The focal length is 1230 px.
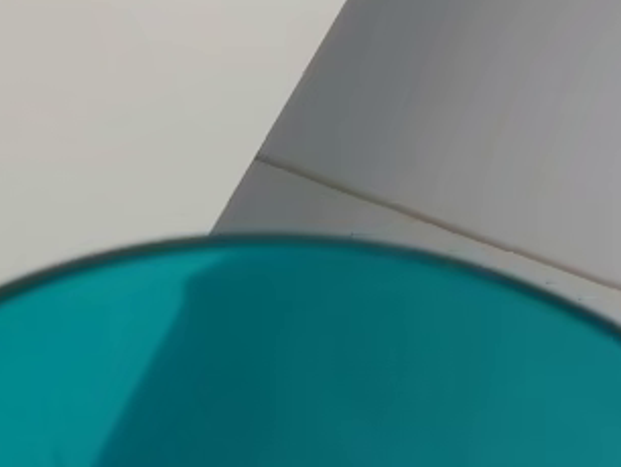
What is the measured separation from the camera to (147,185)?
393 millimetres

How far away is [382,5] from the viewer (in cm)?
64.3

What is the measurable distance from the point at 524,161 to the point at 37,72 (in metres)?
0.329

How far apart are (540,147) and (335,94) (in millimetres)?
106

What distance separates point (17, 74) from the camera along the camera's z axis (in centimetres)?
29.7

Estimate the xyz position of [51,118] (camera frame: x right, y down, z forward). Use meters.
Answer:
(-0.067, -0.030, 0.321)

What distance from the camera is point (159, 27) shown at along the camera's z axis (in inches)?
14.20

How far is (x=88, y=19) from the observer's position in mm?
320

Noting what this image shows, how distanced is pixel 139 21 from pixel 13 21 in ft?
0.207

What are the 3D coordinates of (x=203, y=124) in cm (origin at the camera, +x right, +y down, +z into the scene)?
(-3.6, -3.7, 41.9)

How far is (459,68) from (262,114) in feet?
0.584

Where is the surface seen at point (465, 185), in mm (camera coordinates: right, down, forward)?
(73, -22, 593)

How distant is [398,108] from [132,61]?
0.282 m

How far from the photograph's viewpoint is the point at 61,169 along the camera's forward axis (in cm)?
33.5

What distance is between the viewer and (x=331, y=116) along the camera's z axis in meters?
0.624

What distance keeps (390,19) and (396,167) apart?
0.273 feet

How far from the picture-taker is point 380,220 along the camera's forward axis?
23.69 inches

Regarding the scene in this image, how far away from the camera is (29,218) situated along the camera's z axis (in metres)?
0.328
